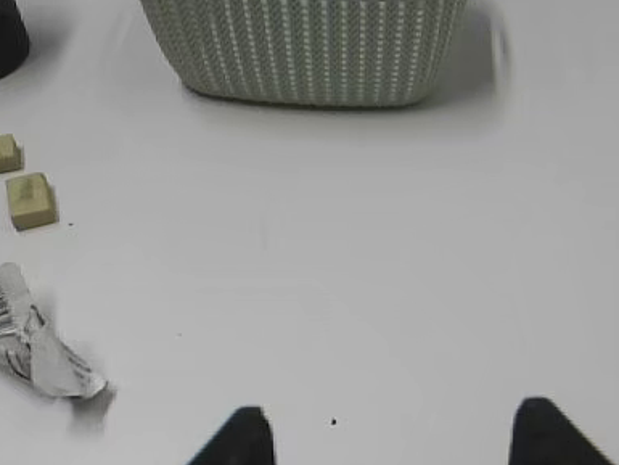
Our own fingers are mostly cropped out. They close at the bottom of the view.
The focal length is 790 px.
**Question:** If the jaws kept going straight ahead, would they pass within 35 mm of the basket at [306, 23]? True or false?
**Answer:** false

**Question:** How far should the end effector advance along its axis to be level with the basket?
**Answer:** 377 mm

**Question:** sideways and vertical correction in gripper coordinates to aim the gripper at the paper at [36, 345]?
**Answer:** left: 167 mm and down: 104 mm

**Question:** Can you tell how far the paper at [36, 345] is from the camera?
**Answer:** 377 mm

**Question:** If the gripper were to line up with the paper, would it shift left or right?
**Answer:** left

